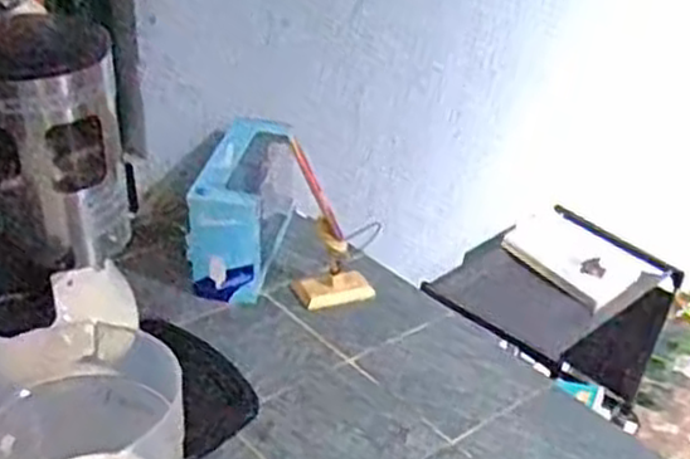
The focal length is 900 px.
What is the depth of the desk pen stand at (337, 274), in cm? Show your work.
Opposite edges: (289, 136), (372, 298)
True span: about 19.9 cm
Apparent span = sqrt((372 - 289)^2 + (298 - 136)^2) = 182 px
Distance from the camera = focal length * true span / apparent span = 900 * 19.9 / 182 = 98.4 cm
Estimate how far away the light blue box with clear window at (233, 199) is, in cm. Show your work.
Opposite edges: (239, 118), (239, 304)
True span: about 21.6 cm
Apparent span = 304 - 118 = 186 px
Distance from the camera = focal length * true span / apparent span = 900 * 21.6 / 186 = 104.5 cm
